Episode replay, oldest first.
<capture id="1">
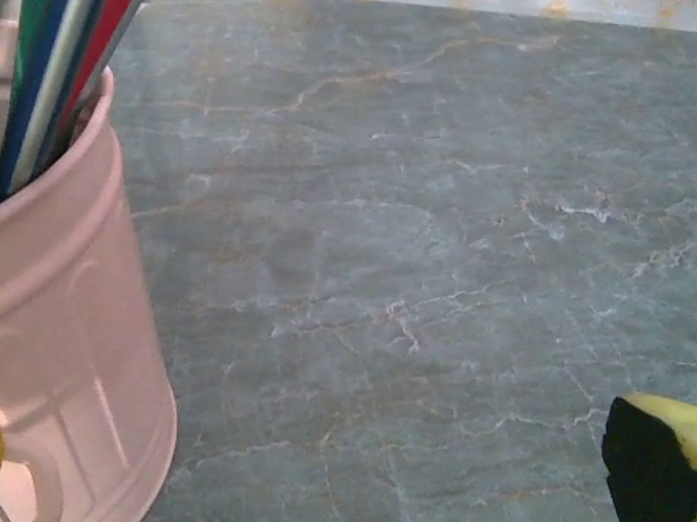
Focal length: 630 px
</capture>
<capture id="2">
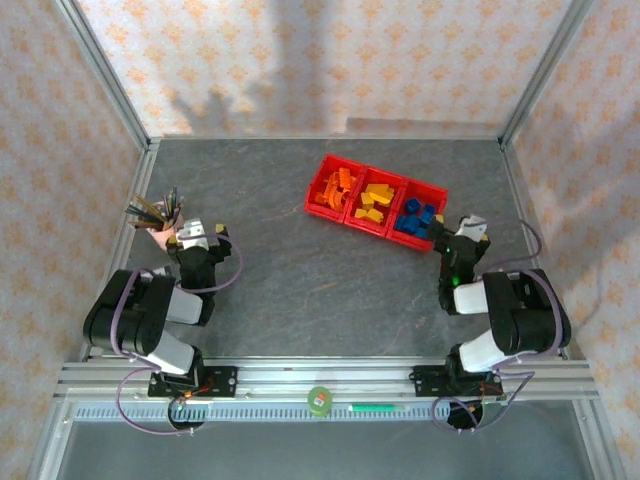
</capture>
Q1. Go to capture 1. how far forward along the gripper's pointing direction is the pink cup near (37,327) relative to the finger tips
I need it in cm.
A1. 1.6 cm

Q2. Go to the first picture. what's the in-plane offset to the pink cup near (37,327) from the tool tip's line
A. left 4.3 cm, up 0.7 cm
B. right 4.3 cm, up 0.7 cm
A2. A

